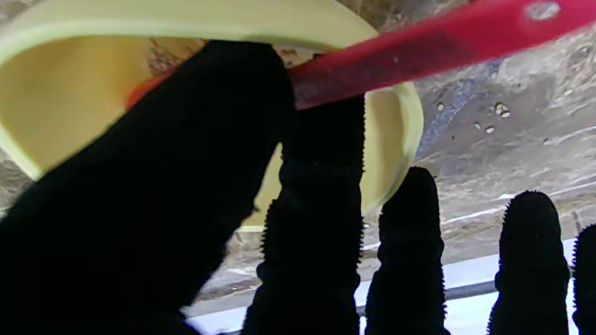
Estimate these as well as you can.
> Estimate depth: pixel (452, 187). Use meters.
About 0.244 m
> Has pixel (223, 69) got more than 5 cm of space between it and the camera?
Yep
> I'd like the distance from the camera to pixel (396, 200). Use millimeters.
About 151 mm
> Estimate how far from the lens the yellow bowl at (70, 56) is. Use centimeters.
About 12.6 cm
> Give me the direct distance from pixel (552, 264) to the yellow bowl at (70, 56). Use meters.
About 0.138 m
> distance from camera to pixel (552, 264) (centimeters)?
About 12.5 cm
